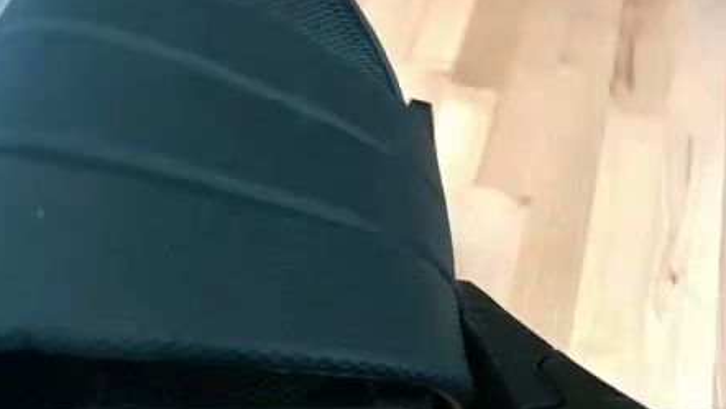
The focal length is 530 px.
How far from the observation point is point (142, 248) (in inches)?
2.36

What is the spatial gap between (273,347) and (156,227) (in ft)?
0.063

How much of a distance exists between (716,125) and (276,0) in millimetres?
454

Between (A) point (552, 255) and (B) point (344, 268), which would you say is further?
(A) point (552, 255)

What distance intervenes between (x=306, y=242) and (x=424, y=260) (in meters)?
0.021

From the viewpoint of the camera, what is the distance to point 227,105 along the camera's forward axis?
0.075m

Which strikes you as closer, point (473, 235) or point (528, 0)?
point (473, 235)

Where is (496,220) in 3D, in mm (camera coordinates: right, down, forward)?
(107, 13, 419)

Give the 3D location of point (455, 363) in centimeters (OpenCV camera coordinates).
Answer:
(1.3, 2.2, 7.2)

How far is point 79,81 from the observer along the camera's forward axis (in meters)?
0.067

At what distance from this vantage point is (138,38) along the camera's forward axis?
7.3cm

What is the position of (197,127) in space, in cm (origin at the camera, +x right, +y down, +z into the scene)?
(-2.1, -1.0, 7.1)

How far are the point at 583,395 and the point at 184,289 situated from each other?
0.155 ft

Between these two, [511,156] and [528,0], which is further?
[528,0]

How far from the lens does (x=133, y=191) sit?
63 mm

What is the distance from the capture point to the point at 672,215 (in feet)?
1.292

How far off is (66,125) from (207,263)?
23 mm

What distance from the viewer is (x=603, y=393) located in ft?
0.201

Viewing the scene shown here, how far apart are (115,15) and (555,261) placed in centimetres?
37.4

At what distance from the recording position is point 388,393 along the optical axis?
63 millimetres

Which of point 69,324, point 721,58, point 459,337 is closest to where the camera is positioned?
point 69,324

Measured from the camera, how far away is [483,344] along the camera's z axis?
0.249ft

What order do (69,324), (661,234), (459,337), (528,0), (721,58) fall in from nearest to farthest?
1. (69,324)
2. (459,337)
3. (661,234)
4. (721,58)
5. (528,0)
